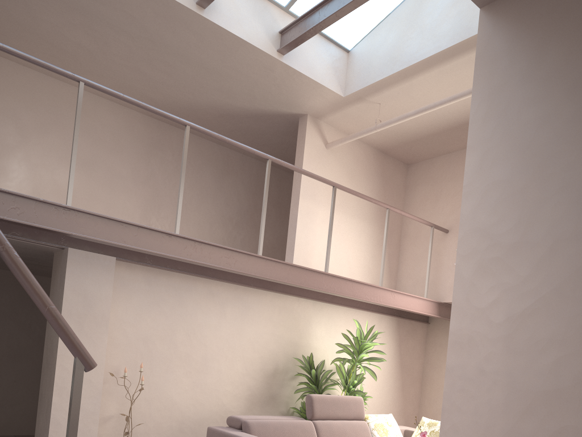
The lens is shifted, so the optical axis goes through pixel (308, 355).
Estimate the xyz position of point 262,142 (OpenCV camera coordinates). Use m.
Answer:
(-0.64, -2.98, 7.19)

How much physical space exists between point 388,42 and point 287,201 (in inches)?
128

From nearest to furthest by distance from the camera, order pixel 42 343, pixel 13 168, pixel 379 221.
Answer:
1. pixel 13 168
2. pixel 42 343
3. pixel 379 221

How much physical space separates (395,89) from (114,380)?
13.7ft

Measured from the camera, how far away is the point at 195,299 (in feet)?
17.4

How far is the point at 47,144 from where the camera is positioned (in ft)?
19.6

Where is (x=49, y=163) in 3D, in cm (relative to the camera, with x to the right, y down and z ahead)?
(-301, -224, 600)

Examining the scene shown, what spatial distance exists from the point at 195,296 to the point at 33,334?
264 cm

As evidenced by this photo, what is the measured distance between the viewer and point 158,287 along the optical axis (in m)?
5.04

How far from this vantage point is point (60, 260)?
4.48 meters

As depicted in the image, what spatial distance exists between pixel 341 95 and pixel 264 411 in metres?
3.66

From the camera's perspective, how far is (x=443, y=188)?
6.98 meters

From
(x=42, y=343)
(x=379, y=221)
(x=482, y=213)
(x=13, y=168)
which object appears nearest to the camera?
(x=482, y=213)

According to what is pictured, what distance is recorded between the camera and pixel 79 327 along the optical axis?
14.5ft

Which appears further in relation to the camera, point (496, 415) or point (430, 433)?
point (430, 433)

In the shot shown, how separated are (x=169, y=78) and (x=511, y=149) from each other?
5559mm

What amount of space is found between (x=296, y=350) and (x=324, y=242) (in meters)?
1.44

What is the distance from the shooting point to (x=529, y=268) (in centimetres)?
120

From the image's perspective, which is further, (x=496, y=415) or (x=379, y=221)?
(x=379, y=221)

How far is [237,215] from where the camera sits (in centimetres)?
766

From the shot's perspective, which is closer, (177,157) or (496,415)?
(496,415)

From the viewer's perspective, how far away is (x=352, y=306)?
671 centimetres

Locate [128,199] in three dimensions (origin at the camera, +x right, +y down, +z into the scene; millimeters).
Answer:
(-2314, -2011, 6613)
